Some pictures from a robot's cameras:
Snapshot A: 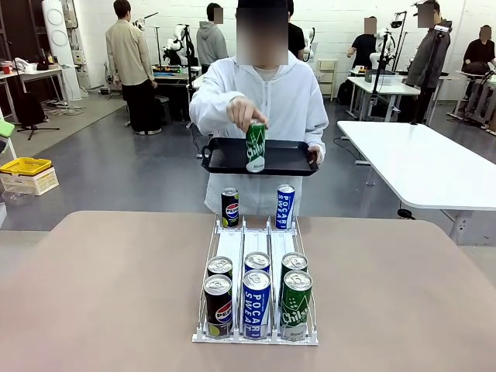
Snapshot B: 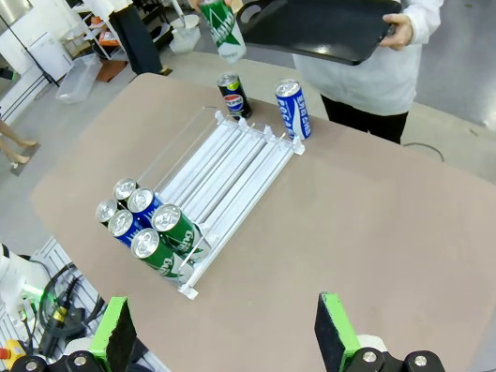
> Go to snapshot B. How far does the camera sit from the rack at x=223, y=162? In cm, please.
roughly 75 centimeters
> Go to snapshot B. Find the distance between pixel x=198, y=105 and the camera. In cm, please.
roughly 91 centimeters
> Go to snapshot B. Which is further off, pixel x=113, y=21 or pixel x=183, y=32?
pixel x=183, y=32
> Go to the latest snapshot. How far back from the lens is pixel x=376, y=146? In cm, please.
roughly 66 centimeters
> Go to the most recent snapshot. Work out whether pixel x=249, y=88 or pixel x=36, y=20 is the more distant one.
pixel x=36, y=20
